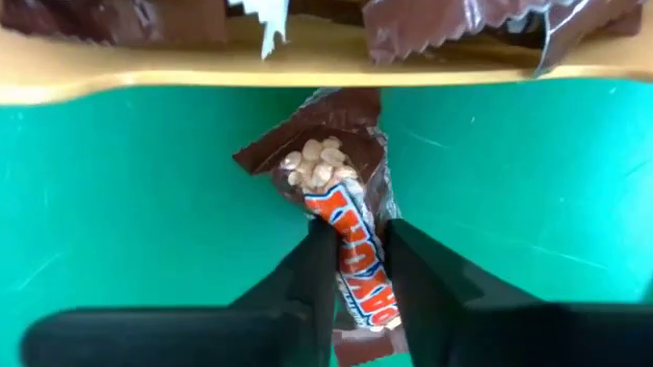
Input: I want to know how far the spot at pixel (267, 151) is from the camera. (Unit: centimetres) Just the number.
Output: 9.5
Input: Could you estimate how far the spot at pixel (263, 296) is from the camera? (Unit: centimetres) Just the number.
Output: 6.0
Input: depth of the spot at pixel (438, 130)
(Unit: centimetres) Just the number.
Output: 11.3
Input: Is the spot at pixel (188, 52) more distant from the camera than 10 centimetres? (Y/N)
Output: N
